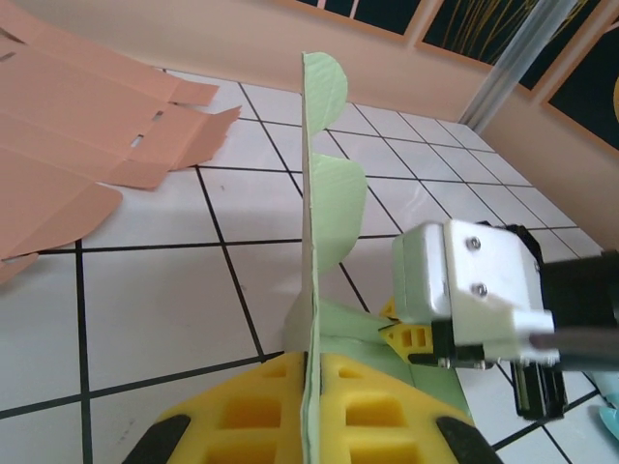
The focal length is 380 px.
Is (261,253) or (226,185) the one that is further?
(226,185)

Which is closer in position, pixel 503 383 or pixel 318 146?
pixel 503 383

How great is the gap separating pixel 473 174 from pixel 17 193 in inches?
22.91

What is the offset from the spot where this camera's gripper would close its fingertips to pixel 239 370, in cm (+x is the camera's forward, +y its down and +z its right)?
(14.1, 5.0, -4.3)

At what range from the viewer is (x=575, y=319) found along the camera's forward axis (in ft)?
0.57

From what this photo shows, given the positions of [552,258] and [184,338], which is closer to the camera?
[184,338]

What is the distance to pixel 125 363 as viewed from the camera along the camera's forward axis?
21.3cm

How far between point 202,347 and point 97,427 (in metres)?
0.07

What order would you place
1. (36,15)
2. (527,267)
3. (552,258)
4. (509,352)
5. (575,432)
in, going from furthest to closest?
(552,258) > (36,15) > (575,432) > (527,267) > (509,352)

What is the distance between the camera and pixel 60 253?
24.7 cm

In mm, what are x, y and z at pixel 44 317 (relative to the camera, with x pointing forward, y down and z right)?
(214, 47, -149)

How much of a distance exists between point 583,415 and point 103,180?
0.44 meters

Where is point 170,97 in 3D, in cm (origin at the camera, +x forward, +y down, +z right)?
(40.4, -14.5, -14.5)

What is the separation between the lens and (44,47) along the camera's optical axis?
1.253ft

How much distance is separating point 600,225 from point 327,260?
0.64 metres

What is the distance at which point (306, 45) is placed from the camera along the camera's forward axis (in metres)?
0.57

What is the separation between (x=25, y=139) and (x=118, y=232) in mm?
120

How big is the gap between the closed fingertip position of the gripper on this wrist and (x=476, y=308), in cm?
8.2

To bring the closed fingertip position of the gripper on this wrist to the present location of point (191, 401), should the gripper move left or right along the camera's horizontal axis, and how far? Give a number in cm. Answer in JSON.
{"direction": "left", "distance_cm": 2.2}

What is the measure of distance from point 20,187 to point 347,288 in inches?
10.04

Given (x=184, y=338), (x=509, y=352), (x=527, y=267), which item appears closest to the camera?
(x=509, y=352)

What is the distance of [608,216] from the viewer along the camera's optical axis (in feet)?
2.07

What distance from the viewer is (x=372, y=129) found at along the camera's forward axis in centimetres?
58.6

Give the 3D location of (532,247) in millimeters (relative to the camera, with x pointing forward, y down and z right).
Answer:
(220, 8, 130)

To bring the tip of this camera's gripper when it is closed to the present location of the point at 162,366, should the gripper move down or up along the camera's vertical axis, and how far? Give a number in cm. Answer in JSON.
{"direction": "down", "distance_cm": 4.2}

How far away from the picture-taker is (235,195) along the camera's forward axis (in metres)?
0.35

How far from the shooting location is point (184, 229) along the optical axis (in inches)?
11.83
